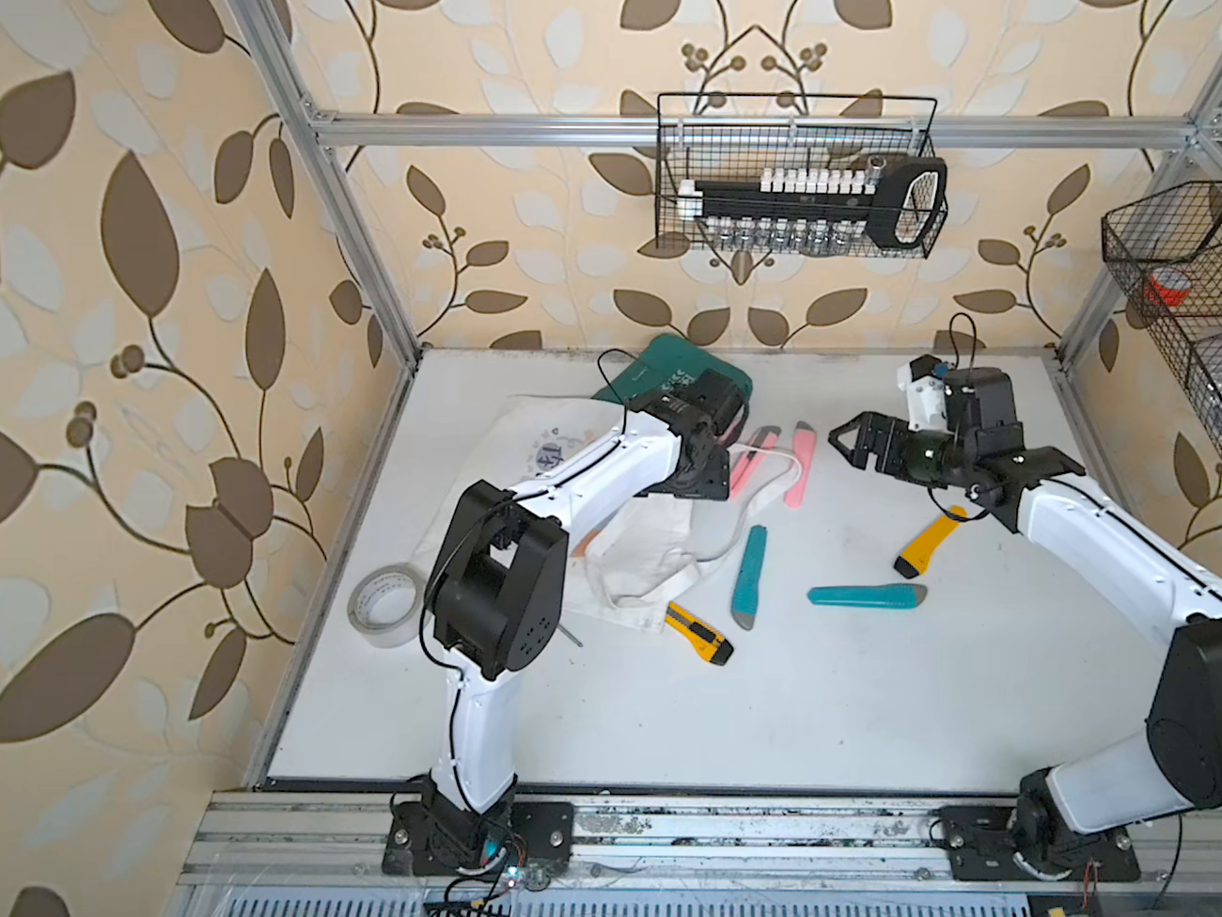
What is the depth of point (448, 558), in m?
0.538
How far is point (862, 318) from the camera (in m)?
1.214
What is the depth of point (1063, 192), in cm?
101.9
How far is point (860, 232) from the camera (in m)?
0.890
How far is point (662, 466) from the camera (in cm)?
66.2
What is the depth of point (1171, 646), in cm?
45.7
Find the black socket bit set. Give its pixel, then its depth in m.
(900, 201), 0.851 m
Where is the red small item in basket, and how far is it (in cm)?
(1165, 284), 89.3 cm
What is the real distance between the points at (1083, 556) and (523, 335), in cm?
95.4
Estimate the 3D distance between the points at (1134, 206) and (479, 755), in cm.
94.8
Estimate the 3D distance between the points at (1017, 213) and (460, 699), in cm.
99.5
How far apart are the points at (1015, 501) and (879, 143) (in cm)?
54.6
